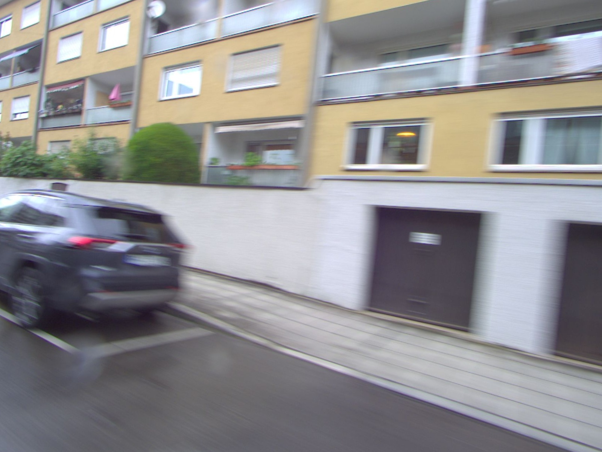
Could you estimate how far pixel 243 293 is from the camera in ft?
25.9

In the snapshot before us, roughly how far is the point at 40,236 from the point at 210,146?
411 inches

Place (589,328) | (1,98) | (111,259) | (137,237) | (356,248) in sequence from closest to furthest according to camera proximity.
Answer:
(111,259) → (137,237) → (589,328) → (356,248) → (1,98)

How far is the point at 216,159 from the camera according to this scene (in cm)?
1465

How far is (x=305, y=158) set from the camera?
11.8 m

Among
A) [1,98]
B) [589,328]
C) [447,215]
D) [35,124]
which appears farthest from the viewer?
[1,98]

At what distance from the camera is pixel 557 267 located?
6.01m

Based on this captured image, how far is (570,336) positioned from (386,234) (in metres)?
3.36

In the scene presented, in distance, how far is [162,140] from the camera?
1209 centimetres

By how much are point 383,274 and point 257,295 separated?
269 cm

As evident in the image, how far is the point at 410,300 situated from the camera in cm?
712

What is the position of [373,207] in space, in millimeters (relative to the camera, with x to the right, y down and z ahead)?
(1424, -343, 7379)

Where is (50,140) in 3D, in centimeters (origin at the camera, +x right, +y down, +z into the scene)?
(-1398, -460, 2069)

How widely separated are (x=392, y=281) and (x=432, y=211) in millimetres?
1517

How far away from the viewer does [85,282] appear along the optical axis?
4.11 metres

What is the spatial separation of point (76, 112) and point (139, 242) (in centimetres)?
1782

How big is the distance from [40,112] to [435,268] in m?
23.8

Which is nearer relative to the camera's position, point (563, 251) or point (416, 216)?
point (563, 251)

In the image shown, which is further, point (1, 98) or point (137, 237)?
point (1, 98)

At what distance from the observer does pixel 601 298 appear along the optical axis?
5717 millimetres

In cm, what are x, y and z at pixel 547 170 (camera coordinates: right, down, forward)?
(576, -124, 880)

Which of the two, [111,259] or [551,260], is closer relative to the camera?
[111,259]

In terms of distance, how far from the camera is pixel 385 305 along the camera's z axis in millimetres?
7372
